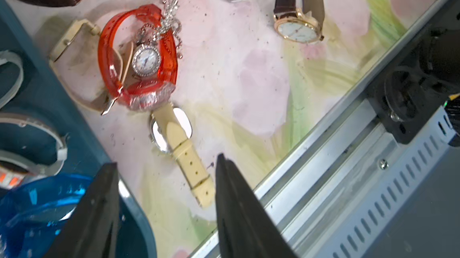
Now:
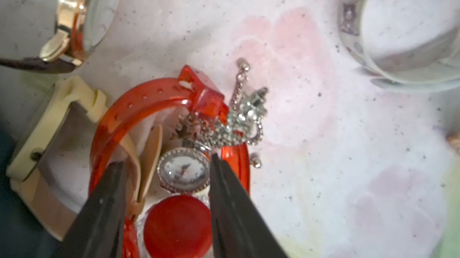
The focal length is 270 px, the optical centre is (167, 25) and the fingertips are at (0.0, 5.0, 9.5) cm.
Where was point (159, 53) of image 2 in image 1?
[118, 2]
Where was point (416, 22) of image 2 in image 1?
out of view
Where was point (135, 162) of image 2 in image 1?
[119, 57]
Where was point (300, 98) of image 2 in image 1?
[196, 17]
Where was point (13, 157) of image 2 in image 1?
[53, 47]
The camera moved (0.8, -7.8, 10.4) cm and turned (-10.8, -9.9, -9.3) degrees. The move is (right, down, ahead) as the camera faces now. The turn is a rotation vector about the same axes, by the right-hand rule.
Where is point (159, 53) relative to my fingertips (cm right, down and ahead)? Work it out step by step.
In image 1: (118, 2)
Lens distortion: small
Without the rotation = (118, 2) rotated by (10.8, 9.9, 9.3) degrees = (173, -54)
Parallax in y = -54 - 53 = -107 px
Pixels from centre = -54 - 25 = -79 px
Depth = (focal length × move down - pixels from centre × move ahead) / parallax = (270 × (-7.8) - (-79) × 10.4) / (-107) = (-2106 - (-821.6)) / (-107) = -1284.4 / (-107) = 12.0 cm
Right of the camera = (x - centre x) × depth / focal length = (159 - 167) × 12.0 / 270 = -0.4 cm
Down from the camera = (y - centre y) × depth / focal length = (53 - 25) × 12.0 / 270 = 1.2 cm
Offset = (right, down, depth) - fingertips = (-0.4, 1.2, 12.0) - (0.0, 5.0, 9.5) = (-0.4, -3.8, 2.5) cm
Would the fingertips close on that exact spot? no
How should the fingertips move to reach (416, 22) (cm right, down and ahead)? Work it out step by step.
In image 1: out of view, so can't triangulate
Depth by eye ≈ 12.9 cm
Right of the camera = (x - centre x) × depth / focal length = (416 - 167) × 12.9 / 270 = 11.9 cm
Down from the camera = (y - centre y) × depth / focal length = (22 - 25) × 12.9 / 270 = -0.1 cm
Offset = (right, down, depth) - fingertips = (11.9, -0.1, 12.9) - (0.0, 5.0, 9.5) = (11.9, -5.1, 3.4) cm
Would the fingertips close on that exact spot? no
